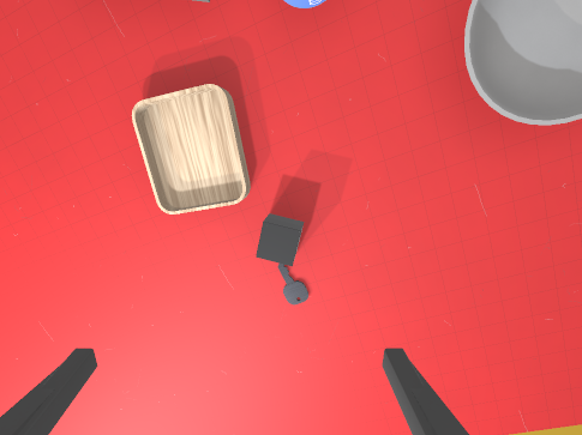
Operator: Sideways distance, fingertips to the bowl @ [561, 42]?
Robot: 20.6 cm to the right, roughly.
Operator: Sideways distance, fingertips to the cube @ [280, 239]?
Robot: 1.5 cm to the right, roughly.
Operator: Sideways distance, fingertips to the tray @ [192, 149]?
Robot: 6.0 cm to the left, roughly.
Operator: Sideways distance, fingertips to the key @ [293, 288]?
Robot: 2.9 cm to the right, roughly.
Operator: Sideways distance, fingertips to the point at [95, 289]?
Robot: 17.9 cm to the left, roughly.
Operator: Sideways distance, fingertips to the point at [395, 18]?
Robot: 9.8 cm to the right, roughly.
